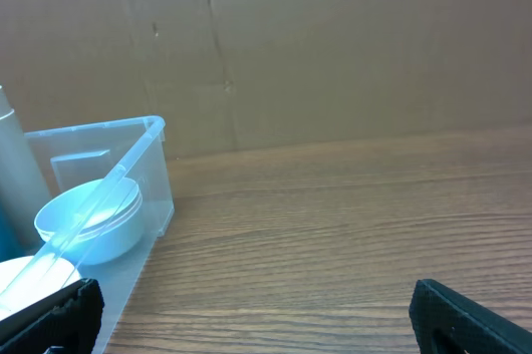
By how much should the gripper move forward to bring its tips level with the container located at (x=110, y=150)? 14.4 in
Would a move to the left bring the gripper in line with the container located at (x=110, y=150)? yes
